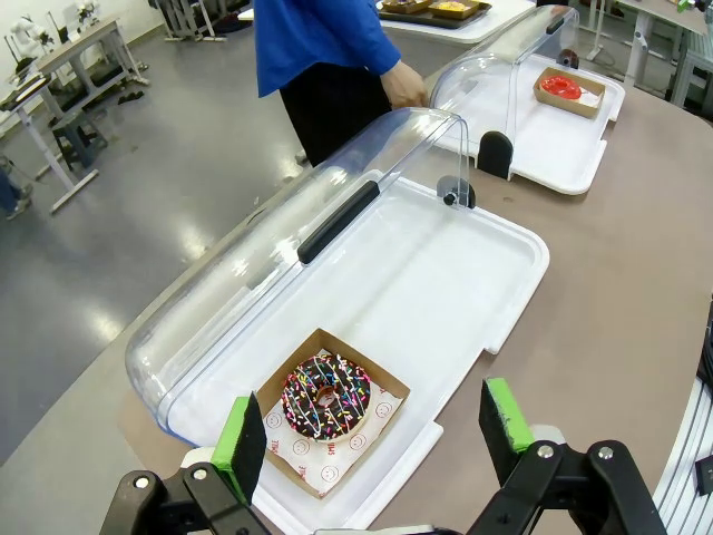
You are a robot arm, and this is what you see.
pixel (x=304, y=437) vs pixel (x=58, y=476) nearer	pixel (x=304, y=437)
depth of pixel (x=382, y=219) (m)	0.58
pixel (x=648, y=186) observed depth (m)	0.55
pixel (x=115, y=236) distance to camera (m)	2.09
pixel (x=163, y=33) range from camera (m)	4.68
Euclidean pixel (x=115, y=236)–pixel (x=163, y=33) (m)	4.39
